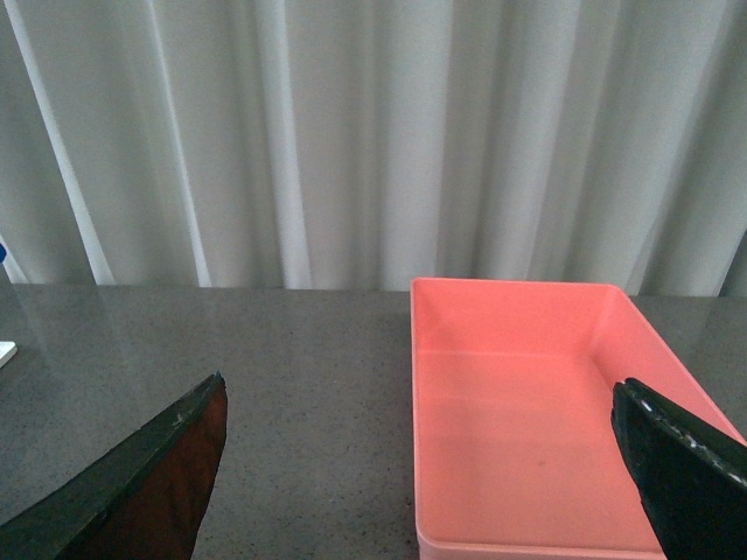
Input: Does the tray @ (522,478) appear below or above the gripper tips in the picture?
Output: The tray @ (522,478) appears below the gripper tips in the picture.
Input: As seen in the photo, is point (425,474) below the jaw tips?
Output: Yes.
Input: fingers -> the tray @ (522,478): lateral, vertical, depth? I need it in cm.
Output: Travel 12.9 cm to the right, 30.0 cm down and 20.5 cm forward.
